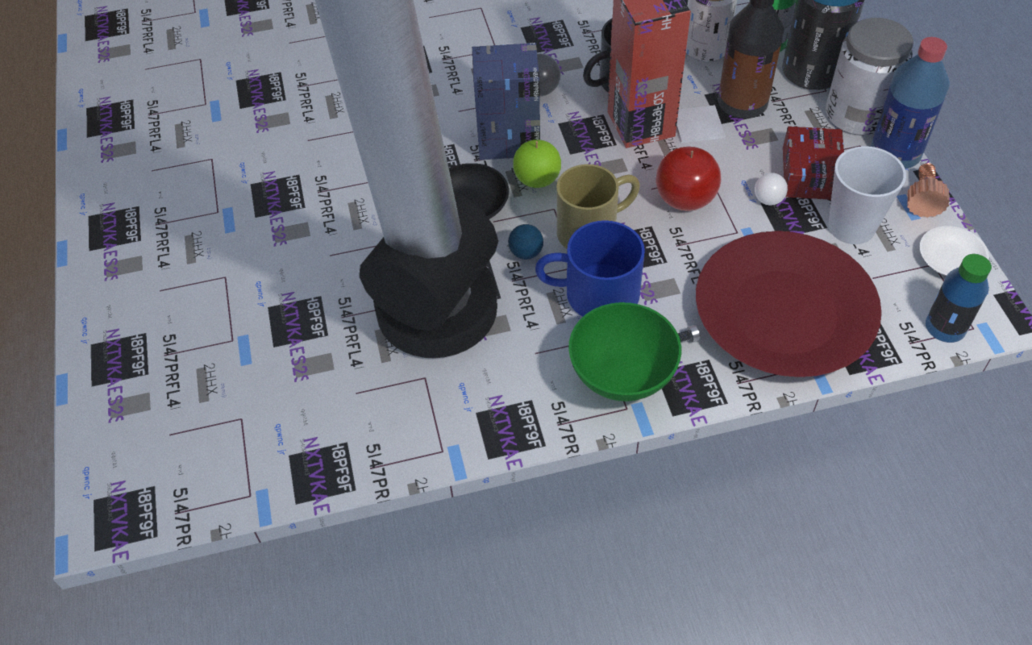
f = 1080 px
Measure how far the bolt at column 928, row 193 and the ball at column 526, row 241 are from each other.
[a] 0.28 m [b] 0.49 m [c] 0.16 m
=> b
Estimate the camera's range to the point at column 260, row 485.
[a] 4.51 m [b] 1.14 m [c] 1.81 m [d] 2.85 m
=> b
How long would a straight line from the point at column 92, row 430 to the mug at column 589, row 193 be?
[a] 0.39 m [b] 0.24 m [c] 0.64 m
=> c
